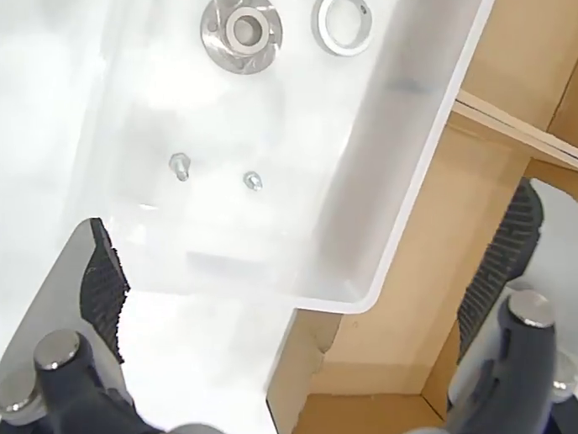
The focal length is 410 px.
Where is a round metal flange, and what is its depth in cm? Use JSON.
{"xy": [239, 25], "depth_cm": 26.8}
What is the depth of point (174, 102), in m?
0.285
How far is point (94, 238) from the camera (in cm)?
10.7
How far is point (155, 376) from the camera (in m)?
0.349
